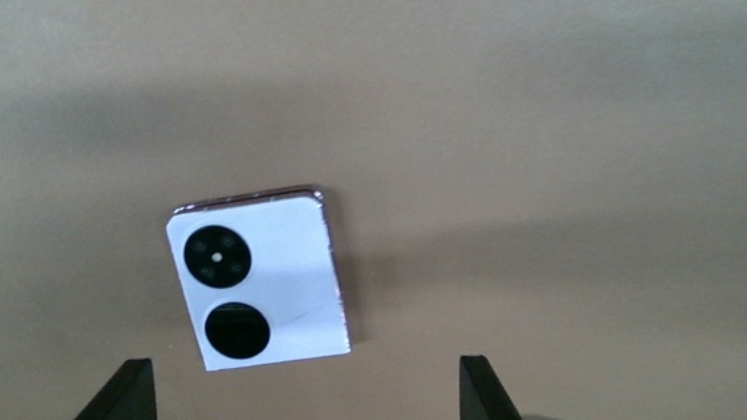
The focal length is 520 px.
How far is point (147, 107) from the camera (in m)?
0.236
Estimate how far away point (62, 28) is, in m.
0.227
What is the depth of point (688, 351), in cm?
26.1
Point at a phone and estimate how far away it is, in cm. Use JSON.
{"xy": [251, 253], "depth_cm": 23.6}
